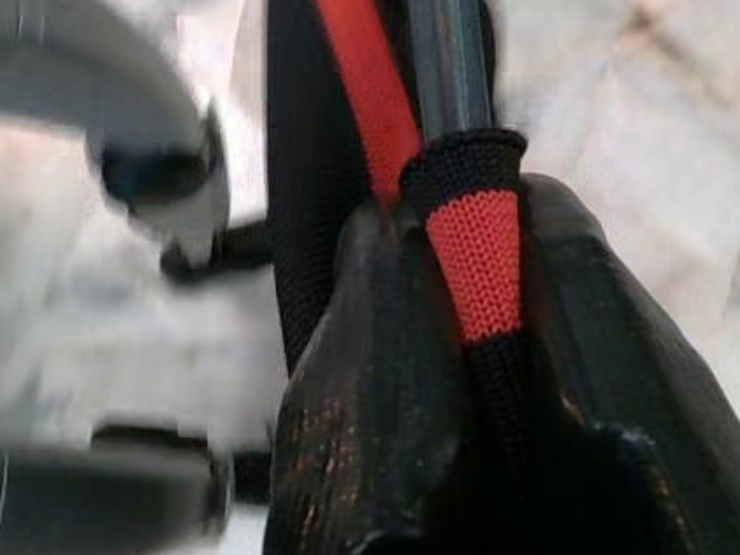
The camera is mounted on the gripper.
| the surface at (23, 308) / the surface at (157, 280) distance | 18 centimeters |
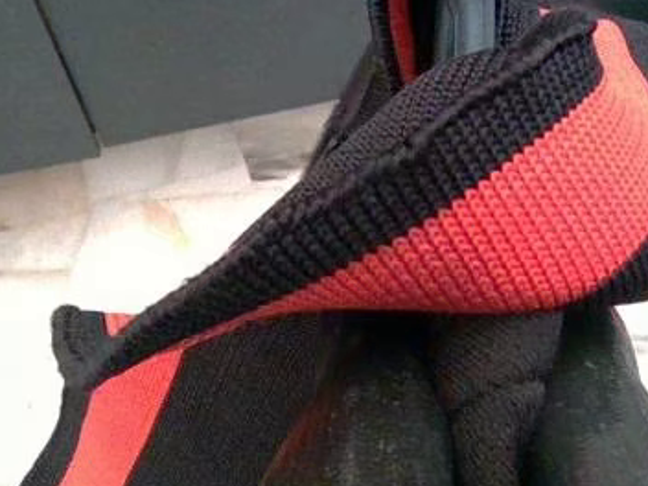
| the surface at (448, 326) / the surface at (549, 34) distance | 3 centimeters |
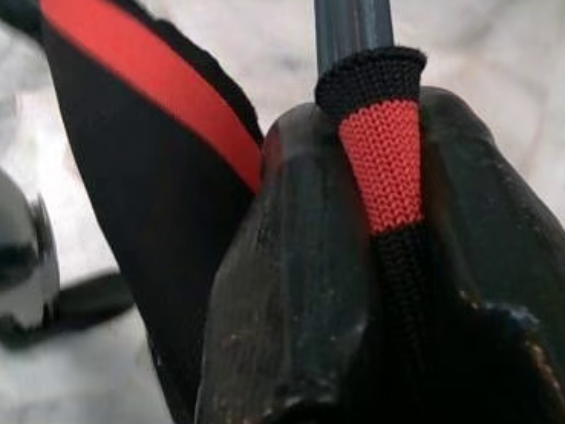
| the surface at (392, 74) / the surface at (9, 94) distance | 98 centimeters |
